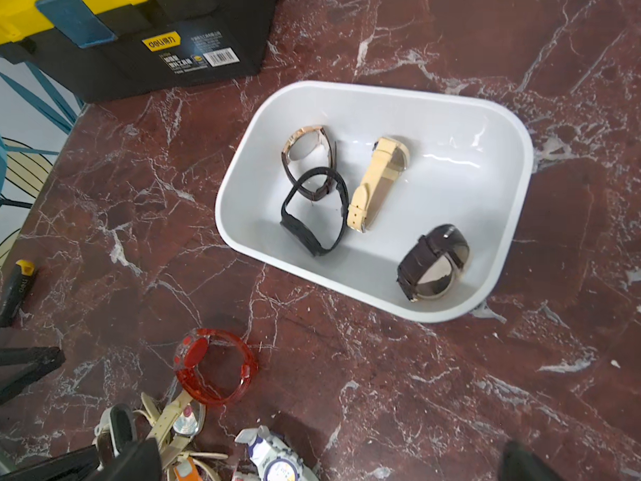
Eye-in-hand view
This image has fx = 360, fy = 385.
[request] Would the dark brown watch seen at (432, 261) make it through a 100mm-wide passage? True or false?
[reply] true
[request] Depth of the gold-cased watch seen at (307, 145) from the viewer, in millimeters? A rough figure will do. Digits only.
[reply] 371
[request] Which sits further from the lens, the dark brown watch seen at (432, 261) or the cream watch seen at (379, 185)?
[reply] cream watch
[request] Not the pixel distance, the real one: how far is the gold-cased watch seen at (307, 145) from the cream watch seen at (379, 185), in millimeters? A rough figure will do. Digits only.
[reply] 92
